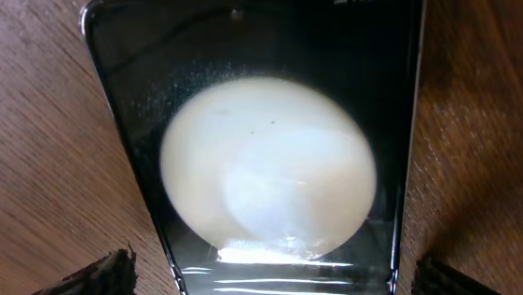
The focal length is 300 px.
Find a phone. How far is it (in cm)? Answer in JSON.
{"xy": [337, 44], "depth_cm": 6.7}
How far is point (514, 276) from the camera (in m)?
0.095
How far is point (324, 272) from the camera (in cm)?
9.7
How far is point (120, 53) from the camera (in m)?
0.074
